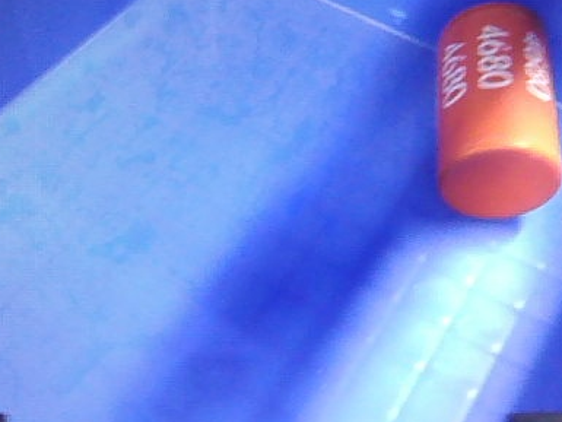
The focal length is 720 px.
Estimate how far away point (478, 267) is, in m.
0.312
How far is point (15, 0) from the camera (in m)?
0.291
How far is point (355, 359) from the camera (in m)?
0.274
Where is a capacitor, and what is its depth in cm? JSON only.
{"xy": [498, 107], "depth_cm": 30.0}
